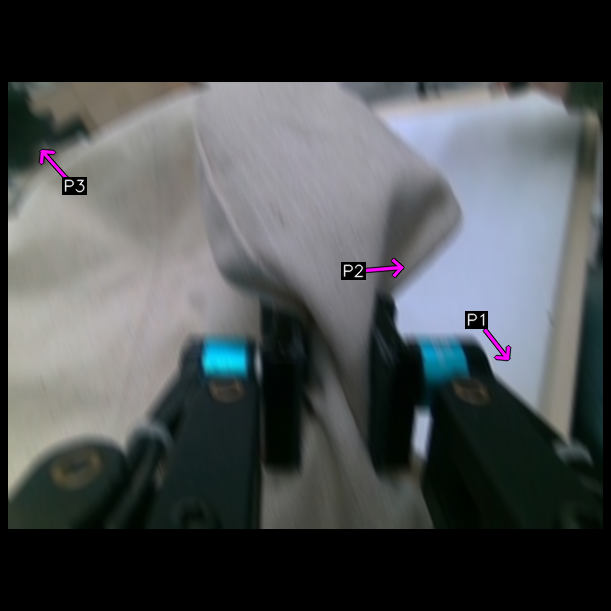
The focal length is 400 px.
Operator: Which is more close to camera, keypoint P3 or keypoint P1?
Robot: keypoint P1
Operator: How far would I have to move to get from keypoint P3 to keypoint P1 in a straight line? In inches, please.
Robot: 82.2
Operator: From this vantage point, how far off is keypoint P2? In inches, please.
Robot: 4.9
